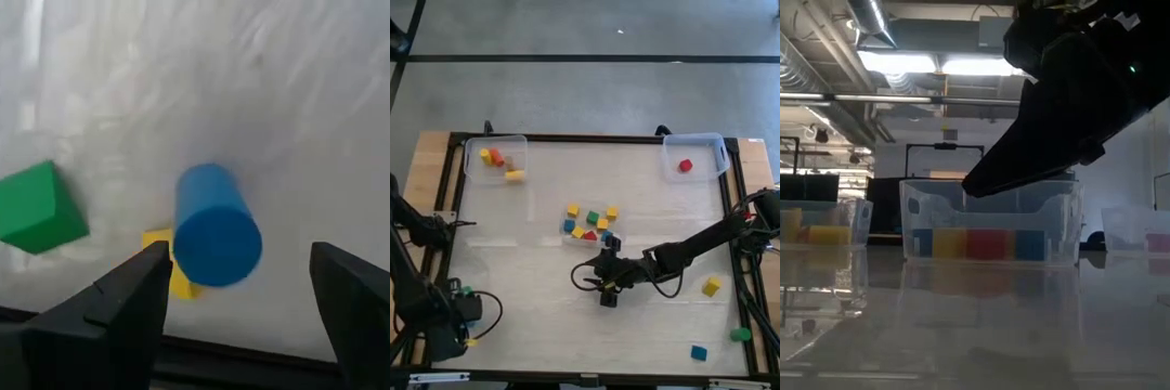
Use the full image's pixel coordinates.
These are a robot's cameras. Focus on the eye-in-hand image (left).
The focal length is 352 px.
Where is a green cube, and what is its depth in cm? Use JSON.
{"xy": [39, 207], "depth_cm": 14.8}
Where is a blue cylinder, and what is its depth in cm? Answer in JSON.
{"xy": [215, 225], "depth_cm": 11.2}
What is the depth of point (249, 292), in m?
0.190
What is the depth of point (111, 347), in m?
0.062
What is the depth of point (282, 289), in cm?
19.2
